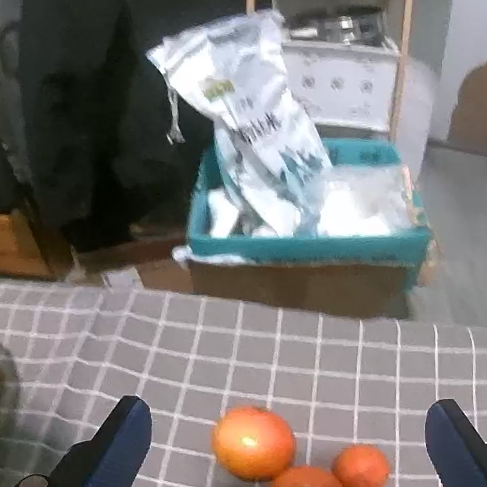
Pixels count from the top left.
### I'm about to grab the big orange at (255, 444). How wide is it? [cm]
6 cm wide.

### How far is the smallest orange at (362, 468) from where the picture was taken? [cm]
Maybe 30 cm.

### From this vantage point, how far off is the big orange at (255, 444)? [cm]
I'd estimate 29 cm.

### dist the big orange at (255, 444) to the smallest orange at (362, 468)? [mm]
Approximately 86 mm.

